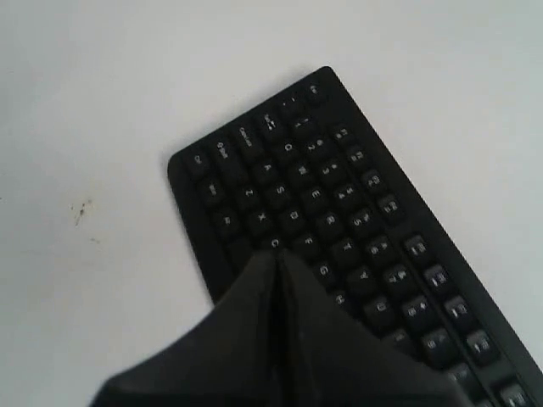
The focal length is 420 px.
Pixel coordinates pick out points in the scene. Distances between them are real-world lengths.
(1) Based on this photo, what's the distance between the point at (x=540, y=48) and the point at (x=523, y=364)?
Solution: That's roughly 8.2 in.
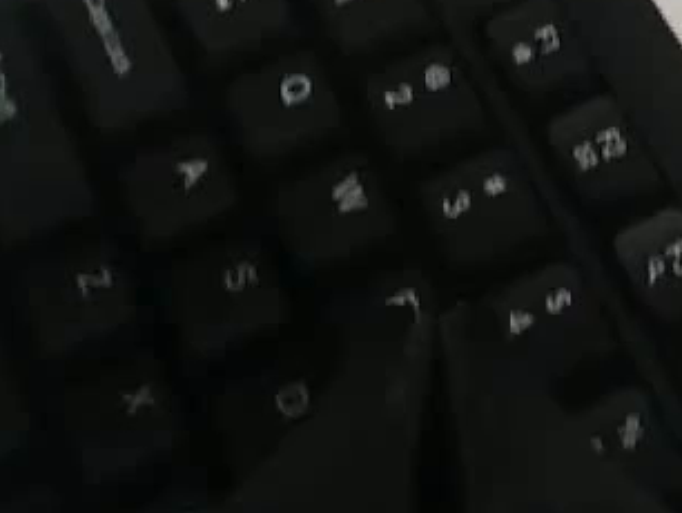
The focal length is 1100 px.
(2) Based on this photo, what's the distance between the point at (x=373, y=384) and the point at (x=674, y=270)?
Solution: That's roughly 2.6 in.
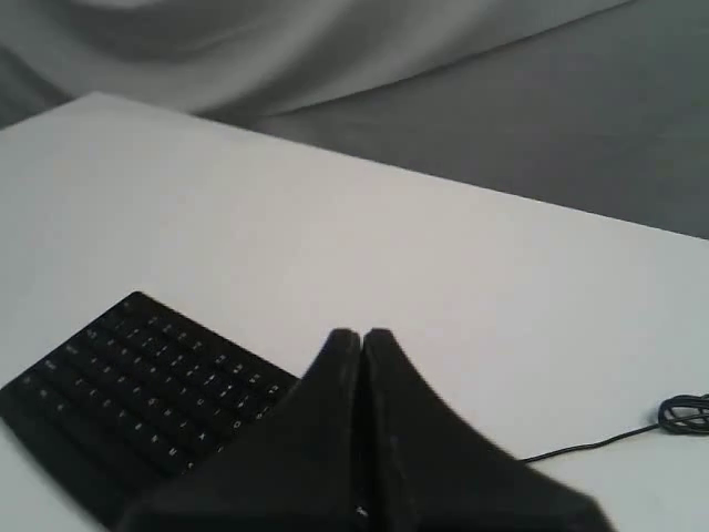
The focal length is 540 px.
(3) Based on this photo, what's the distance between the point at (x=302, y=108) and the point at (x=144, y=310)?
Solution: That's roughly 36.3 in.
